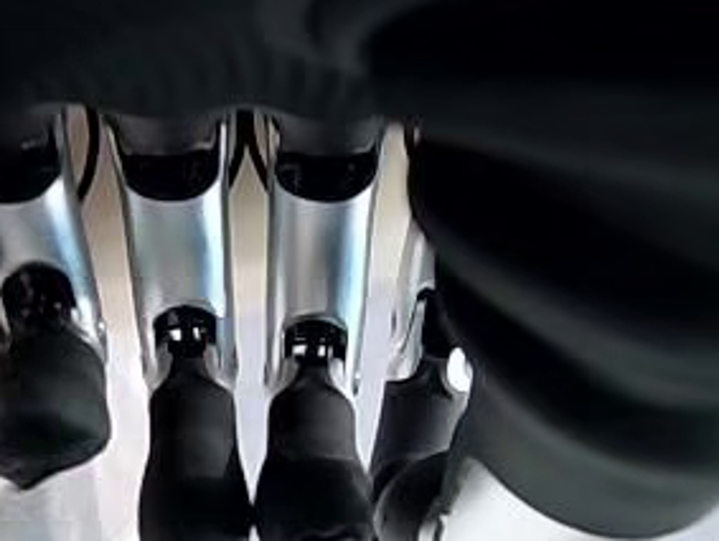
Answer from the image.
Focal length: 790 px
1. What's the 3D distance the point at (x=8, y=118) to the point at (x=41, y=265)?
27 millimeters.
2. Report the point-to-point distance between the point at (x=82, y=80) and the point at (x=82, y=308).
49 millimeters.
3. From where this photo was taken, how far away is the point at (x=201, y=156)?
122 millimeters.
4. How distant is the point at (x=478, y=125) from the point at (x=44, y=377)?
75 millimeters.
5. the depth at the point at (x=44, y=377)?
111 millimeters.
6. What depth does the camera see the point at (x=41, y=265) at?
117 millimeters.
7. How far off is the point at (x=82, y=80) from whoever took this picture?
83 millimeters.
8. Is the distance from the camera to the point at (x=8, y=118) greater than the distance to the point at (x=82, y=308)?
Nope.
